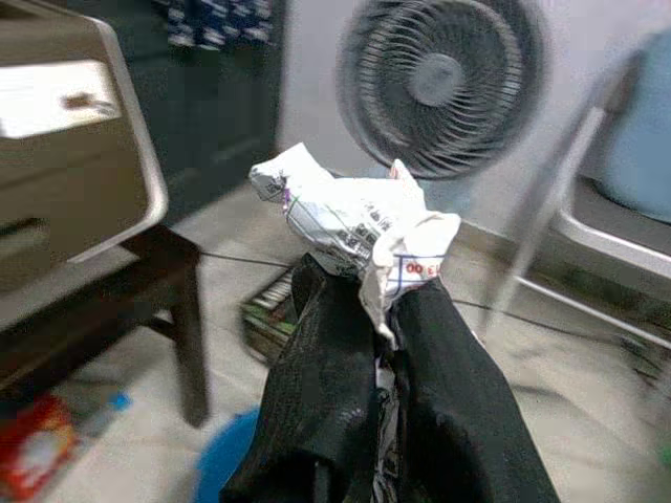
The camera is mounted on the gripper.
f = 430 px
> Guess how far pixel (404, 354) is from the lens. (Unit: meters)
~0.063 m
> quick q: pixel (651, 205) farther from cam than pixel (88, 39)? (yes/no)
yes
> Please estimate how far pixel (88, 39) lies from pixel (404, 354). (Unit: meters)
~0.421 m
